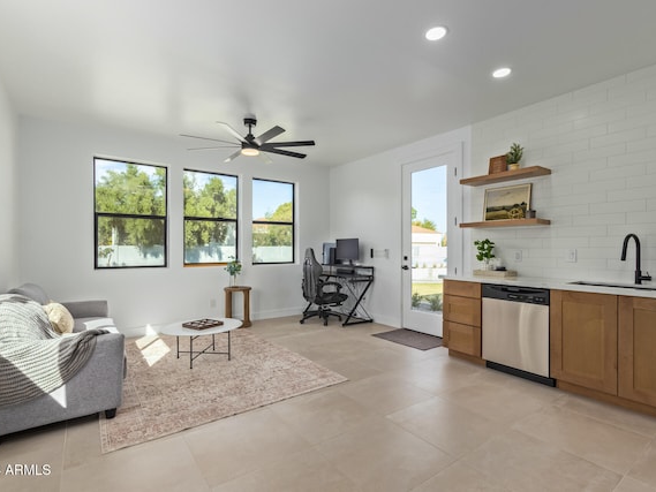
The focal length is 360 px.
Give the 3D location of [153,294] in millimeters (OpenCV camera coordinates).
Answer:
(-2411, 673, 5012)

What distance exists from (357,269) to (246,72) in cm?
356

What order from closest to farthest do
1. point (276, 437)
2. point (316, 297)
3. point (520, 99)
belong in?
point (276, 437) < point (520, 99) < point (316, 297)

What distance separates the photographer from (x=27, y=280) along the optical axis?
14.1 ft

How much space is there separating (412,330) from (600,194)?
284 cm

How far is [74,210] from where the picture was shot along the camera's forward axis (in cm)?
453

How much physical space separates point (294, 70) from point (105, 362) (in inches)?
105

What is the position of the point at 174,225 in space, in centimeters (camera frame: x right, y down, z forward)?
(-219, -30, 517)

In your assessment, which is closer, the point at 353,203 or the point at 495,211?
the point at 495,211

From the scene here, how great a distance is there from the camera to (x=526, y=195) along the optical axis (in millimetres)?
3699

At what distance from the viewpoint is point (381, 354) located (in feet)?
13.1

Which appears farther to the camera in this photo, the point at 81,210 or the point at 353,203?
the point at 353,203

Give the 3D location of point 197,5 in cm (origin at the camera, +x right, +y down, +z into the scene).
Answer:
(-81, -150, 225)

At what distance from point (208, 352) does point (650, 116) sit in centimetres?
477

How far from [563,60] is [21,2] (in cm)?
383

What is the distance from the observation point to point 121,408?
106 inches

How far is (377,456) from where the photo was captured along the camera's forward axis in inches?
80.0

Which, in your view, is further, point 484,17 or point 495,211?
point 495,211

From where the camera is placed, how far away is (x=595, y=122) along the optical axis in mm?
3191

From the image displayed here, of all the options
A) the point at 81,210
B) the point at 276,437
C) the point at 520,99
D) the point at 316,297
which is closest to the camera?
the point at 276,437

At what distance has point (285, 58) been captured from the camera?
2857 millimetres

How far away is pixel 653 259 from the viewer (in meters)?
2.84

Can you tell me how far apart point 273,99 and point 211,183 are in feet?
7.77
